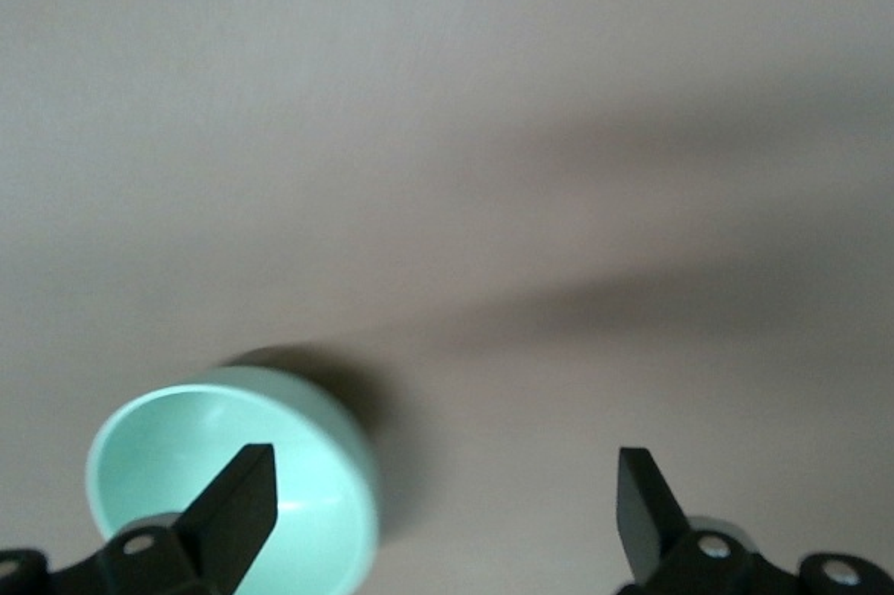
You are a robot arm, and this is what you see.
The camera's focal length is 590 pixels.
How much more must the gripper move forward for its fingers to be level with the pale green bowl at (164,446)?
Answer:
~5 in
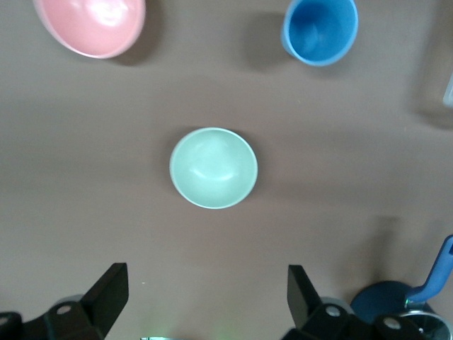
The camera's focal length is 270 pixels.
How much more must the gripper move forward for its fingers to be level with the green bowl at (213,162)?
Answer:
~13 in
